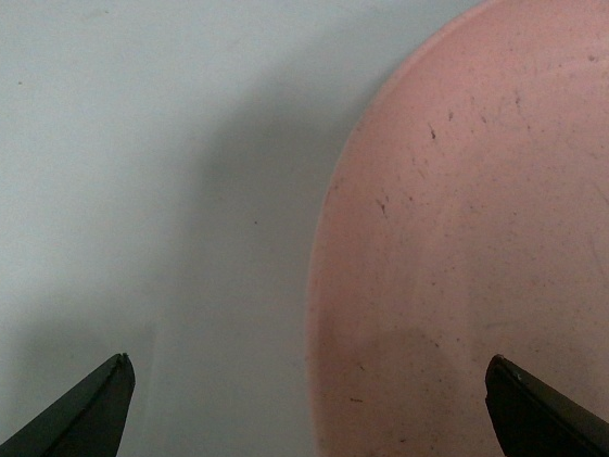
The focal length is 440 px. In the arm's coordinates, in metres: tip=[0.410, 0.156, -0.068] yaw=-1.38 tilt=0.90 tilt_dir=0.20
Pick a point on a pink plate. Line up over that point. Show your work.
Pink plate: at (460, 254)
Going straight down, the gripper lands at: (293, 367)
Offset right in the picture ~ 0.047 m
Offset up in the picture ~ 0.032 m
Picture right, in the arm's axes = (cos(yaw), sin(yaw)) = (cos(-1.38), sin(-1.38)) = (0.190, -0.982)
Picture up, in the arm's axes = (-sin(yaw), cos(yaw)) = (0.982, 0.190)
Move = offset right * picture right + offset up * picture up = 0.047 * (0.190, -0.982) + 0.032 * (0.982, 0.190) = (0.040, -0.040) m
New position = tip + move = (0.410, 0.156) + (0.040, -0.040) = (0.450, 0.116) m
Distance to move = sqrt(0.040**2 + (-0.040)**2) = 0.057 m
Lined up to begin with (within 0.02 m)? 0.057 >= 0.02, so no
